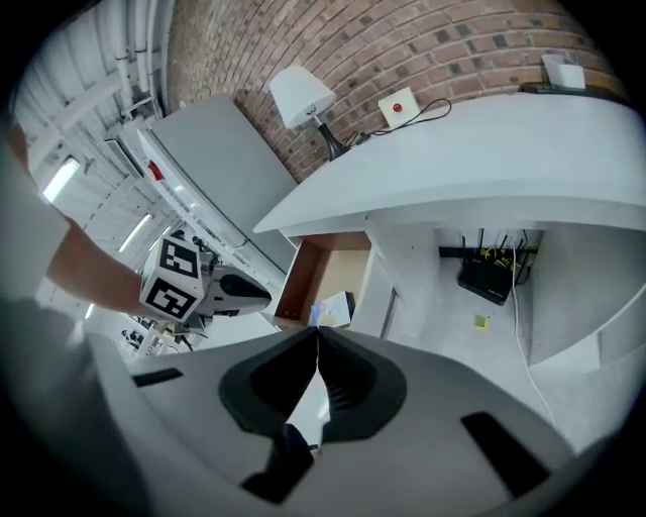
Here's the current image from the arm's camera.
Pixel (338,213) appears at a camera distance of 17.2cm.
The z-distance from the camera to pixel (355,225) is 26.6cm.
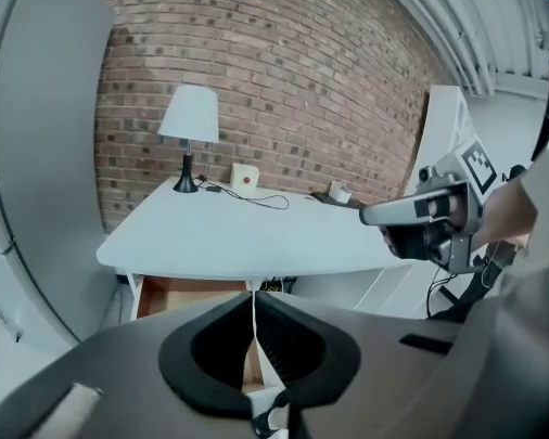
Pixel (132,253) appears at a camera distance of 24.8cm.
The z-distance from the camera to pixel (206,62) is 46.6cm.
